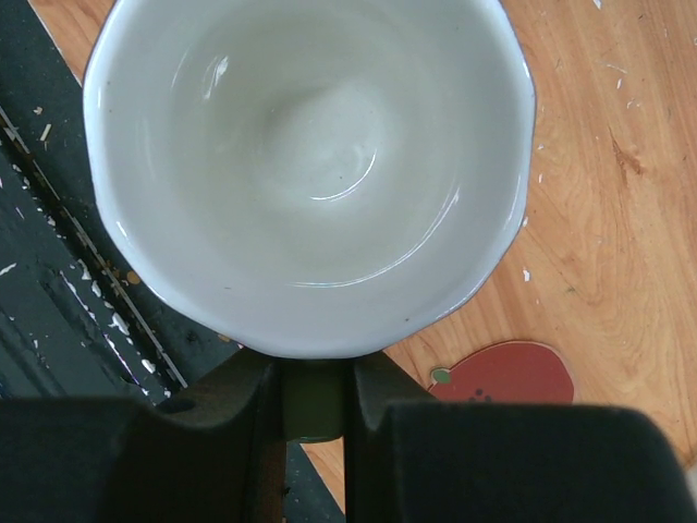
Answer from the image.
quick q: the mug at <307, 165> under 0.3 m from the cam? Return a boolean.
true
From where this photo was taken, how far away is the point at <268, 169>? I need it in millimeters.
approximately 111 mm
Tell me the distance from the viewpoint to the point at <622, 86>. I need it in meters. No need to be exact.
approximately 0.21 m
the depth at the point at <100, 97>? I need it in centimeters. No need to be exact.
approximately 8 cm
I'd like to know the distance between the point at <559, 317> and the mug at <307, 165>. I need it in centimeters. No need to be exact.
approximately 18 cm
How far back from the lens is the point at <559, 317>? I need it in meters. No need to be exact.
approximately 0.24 m
